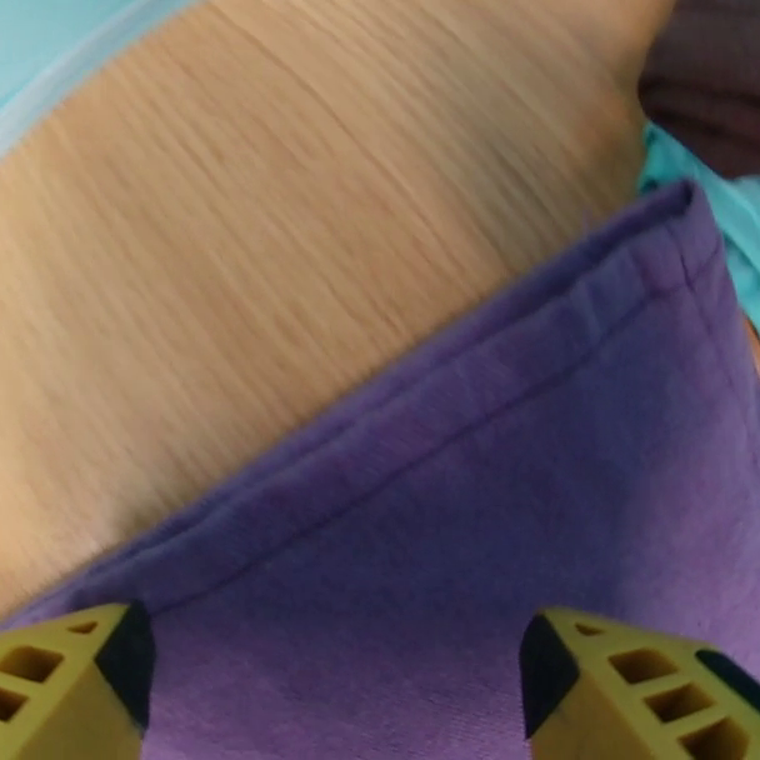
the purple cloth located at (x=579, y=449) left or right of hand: right
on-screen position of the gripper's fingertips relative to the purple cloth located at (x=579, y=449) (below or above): below
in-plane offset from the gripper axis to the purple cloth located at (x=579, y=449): right 4.6 centimeters and up 2.8 centimeters
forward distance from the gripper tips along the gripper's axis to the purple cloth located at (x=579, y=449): 2.3 centimeters
